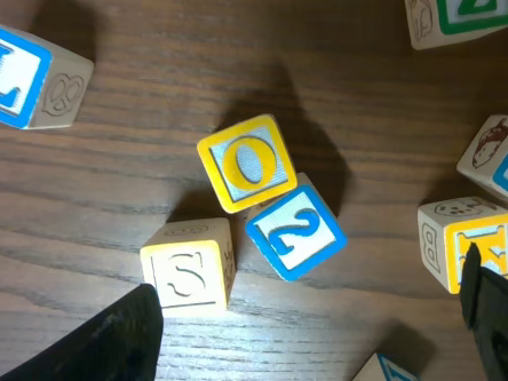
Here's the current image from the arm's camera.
Question: Work out where to send the fingers, relative to themselves, to reach the skewed yellow cube @ (244, 153). Use inches. Round it.
Answer: left 1, up 1, forward 2

